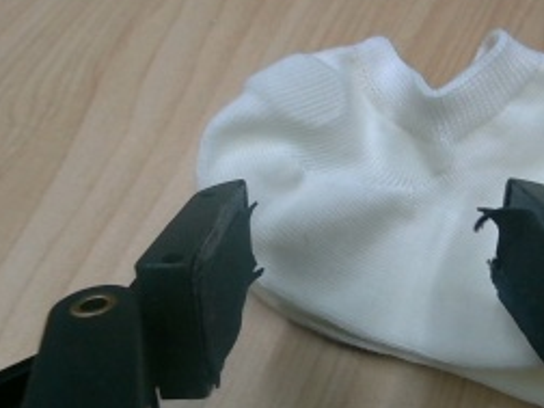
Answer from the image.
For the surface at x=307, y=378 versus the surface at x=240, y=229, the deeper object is the surface at x=307, y=378.
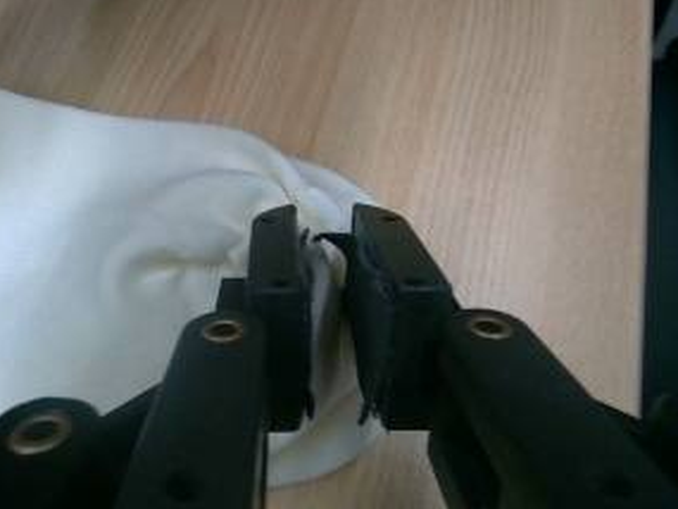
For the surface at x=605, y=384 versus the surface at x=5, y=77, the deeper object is the surface at x=5, y=77.
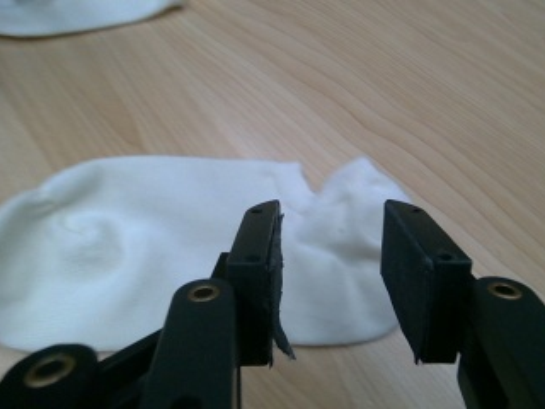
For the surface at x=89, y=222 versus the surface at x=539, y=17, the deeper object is the surface at x=539, y=17.
